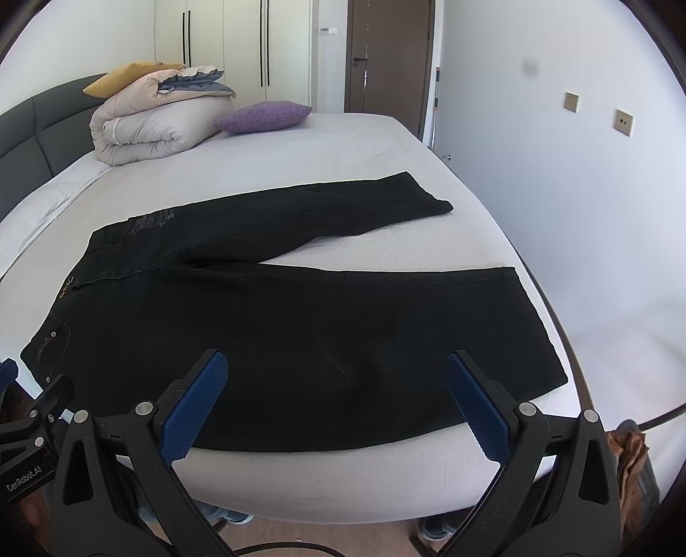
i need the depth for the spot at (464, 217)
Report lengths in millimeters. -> roughly 483 millimeters
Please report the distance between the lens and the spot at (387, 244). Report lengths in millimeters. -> roughly 411 millimeters
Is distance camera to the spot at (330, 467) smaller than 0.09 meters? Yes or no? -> no
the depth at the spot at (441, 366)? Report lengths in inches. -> roughly 10 inches
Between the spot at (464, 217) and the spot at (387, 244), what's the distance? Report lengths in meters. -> roughly 0.20 meters
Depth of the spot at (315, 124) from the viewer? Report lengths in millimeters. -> roughly 1171 millimeters
